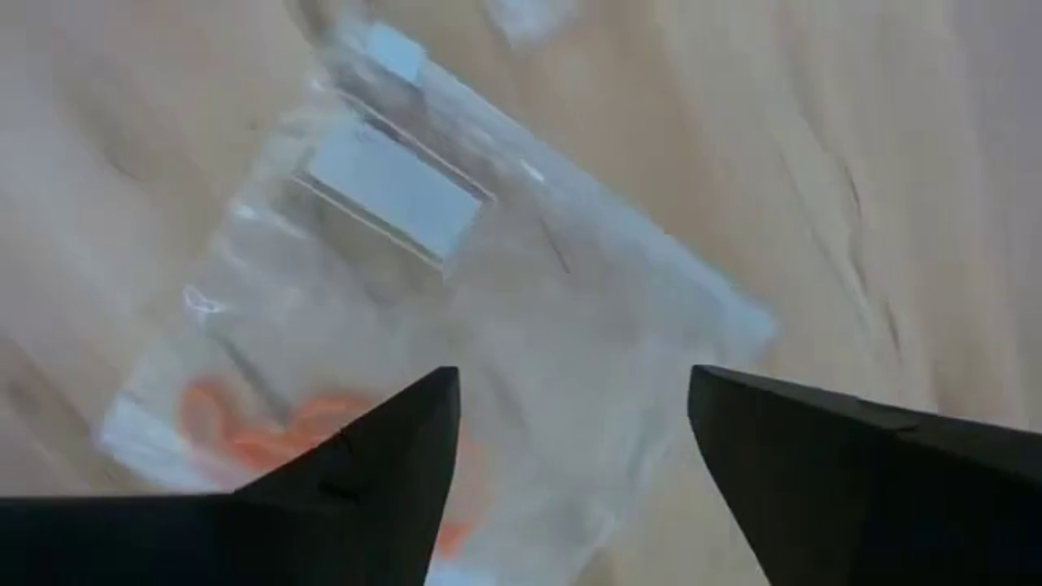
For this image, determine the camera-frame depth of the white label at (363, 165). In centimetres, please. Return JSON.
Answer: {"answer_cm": 15.3}
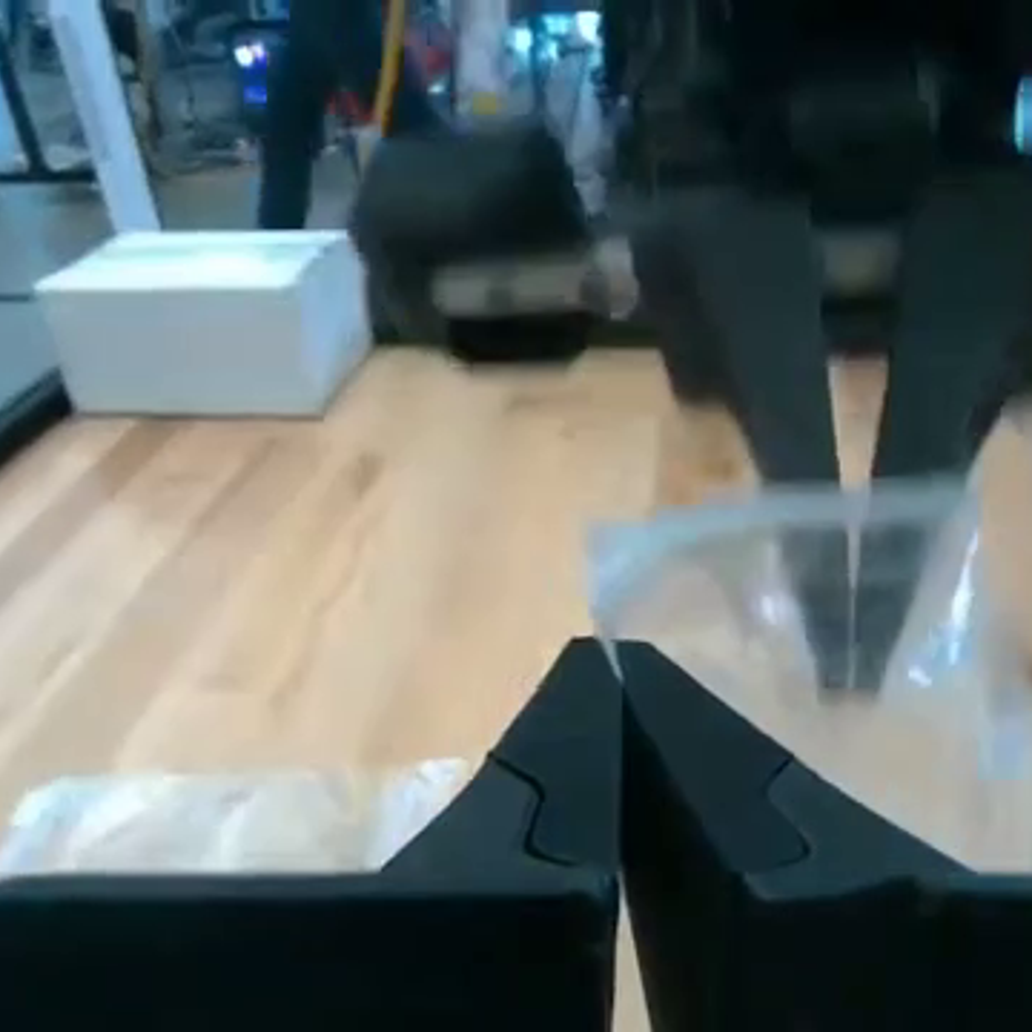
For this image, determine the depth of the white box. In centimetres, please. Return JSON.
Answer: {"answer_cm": 51.3}
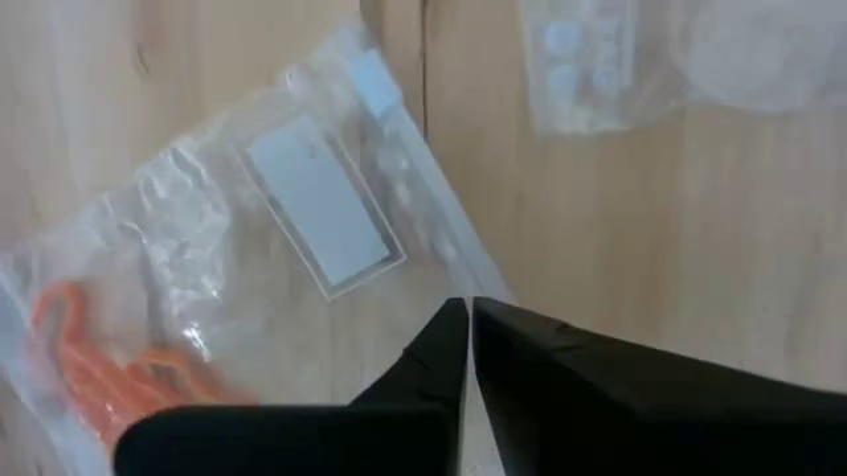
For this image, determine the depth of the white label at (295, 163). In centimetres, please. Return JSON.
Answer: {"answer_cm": 12.4}
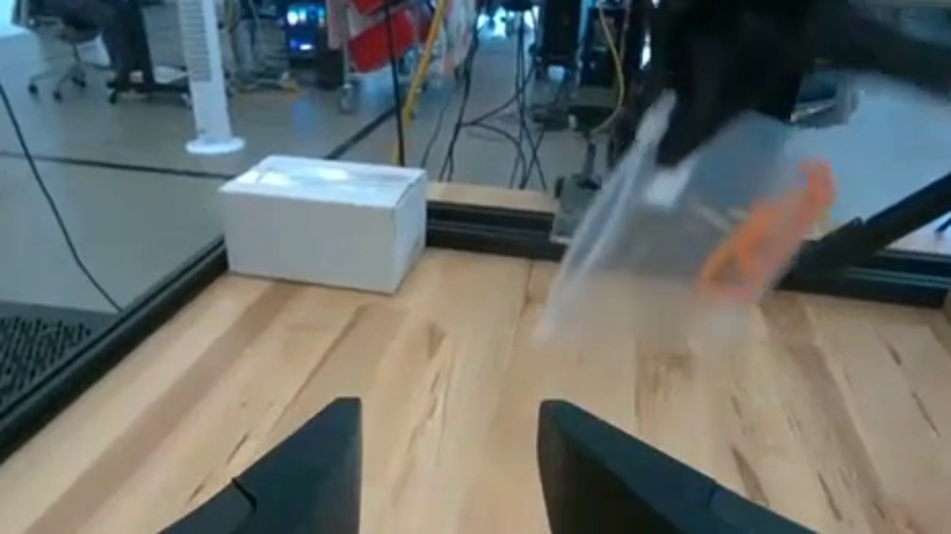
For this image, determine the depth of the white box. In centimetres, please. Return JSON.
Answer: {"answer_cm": 55.2}
